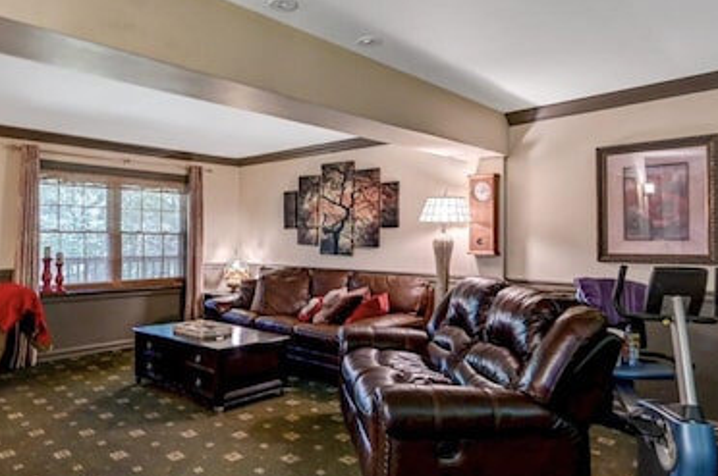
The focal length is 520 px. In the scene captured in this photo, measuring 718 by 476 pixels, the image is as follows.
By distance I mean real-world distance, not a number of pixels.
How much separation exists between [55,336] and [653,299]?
17.2 ft

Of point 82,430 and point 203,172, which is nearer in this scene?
point 82,430

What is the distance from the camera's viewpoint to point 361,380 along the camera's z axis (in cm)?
299

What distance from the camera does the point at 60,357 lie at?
5021mm

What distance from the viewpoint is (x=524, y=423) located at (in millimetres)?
2478

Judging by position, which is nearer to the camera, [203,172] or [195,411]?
[195,411]

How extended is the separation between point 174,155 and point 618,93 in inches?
186

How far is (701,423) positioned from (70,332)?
210 inches

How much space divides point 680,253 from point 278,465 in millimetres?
3178

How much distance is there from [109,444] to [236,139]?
3.59 metres

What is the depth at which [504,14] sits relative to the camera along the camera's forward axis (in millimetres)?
2807

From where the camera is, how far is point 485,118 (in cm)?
460

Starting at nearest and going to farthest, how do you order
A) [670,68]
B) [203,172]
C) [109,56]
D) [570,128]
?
1. [109,56]
2. [670,68]
3. [570,128]
4. [203,172]

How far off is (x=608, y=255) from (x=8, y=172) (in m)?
5.57

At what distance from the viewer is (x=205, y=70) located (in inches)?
92.6

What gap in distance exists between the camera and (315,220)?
6278 millimetres

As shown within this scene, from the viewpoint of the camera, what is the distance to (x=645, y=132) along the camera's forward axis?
13.9ft

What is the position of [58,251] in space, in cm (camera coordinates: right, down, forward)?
(-335, 15, 526)

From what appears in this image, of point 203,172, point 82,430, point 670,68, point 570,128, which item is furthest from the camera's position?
point 203,172

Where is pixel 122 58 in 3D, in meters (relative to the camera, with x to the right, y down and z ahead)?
(-1.03, -0.78, 2.10)

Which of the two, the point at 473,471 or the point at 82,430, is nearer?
the point at 473,471

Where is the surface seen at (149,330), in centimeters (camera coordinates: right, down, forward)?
(-188, 82, 433)

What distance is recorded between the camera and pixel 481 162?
5.01 meters
